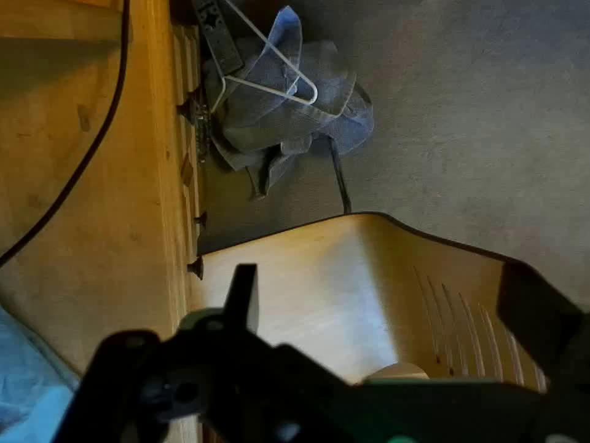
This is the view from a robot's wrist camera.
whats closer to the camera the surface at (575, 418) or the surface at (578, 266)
the surface at (575, 418)
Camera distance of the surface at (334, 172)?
1.2 meters
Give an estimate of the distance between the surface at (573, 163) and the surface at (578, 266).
0.4 meters
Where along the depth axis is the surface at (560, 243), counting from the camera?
1.4 meters
